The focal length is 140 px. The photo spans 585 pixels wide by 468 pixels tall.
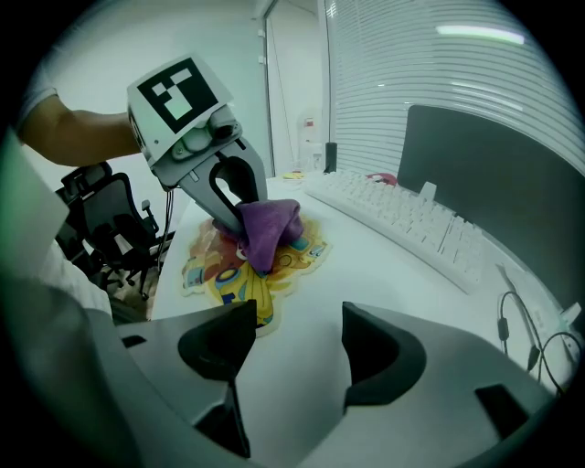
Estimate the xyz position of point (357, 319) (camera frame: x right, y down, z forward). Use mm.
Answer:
(38, 52, 73)

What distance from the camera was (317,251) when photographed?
17.0cm

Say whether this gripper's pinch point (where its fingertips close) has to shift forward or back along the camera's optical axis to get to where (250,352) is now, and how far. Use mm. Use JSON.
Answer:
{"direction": "back", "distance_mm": 24}

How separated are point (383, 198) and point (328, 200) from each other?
104 mm

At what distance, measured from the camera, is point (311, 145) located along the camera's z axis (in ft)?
5.142

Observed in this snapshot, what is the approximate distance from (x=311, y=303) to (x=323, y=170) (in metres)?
0.542

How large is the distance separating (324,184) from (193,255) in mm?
285

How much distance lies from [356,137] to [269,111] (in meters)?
1.154

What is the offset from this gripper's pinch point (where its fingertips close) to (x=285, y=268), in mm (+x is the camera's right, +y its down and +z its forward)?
(-4, -15, 44)

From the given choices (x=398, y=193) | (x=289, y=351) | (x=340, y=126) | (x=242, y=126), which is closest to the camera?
(x=289, y=351)

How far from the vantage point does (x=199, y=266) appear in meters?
0.152

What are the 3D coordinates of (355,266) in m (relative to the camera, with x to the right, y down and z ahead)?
(0.068, 0.037, 0.149)

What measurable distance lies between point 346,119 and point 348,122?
2.1cm

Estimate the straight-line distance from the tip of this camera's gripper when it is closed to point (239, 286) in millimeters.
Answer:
56

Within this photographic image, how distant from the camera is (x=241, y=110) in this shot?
1.007 m

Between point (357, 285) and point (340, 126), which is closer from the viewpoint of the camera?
point (357, 285)

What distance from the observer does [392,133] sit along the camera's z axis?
0.340 meters

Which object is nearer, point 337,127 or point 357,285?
point 357,285

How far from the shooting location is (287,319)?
10.6cm

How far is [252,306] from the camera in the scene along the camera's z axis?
0.296 feet

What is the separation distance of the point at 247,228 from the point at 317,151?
1.785 metres

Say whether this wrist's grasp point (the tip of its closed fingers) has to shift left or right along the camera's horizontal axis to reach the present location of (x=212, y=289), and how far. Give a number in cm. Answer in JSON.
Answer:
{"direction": "left", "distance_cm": 8.0}

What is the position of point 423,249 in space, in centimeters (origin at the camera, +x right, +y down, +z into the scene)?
(16.4, 2.0, 13.8)

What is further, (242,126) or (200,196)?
(242,126)

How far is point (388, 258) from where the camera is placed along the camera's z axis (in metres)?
0.154

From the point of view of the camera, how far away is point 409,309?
0.328 feet

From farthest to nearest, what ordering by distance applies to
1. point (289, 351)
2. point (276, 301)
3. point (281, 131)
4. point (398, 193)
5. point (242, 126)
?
point (281, 131) > point (242, 126) > point (398, 193) > point (276, 301) > point (289, 351)
